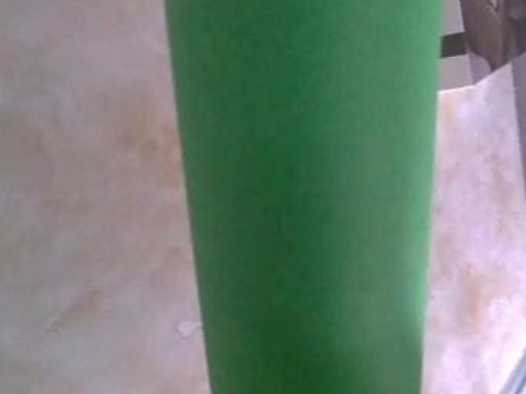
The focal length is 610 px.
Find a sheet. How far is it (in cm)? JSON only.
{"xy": [302, 174], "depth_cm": 4.3}
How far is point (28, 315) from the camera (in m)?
0.177
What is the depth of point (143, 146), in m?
0.211
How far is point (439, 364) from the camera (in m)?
0.418
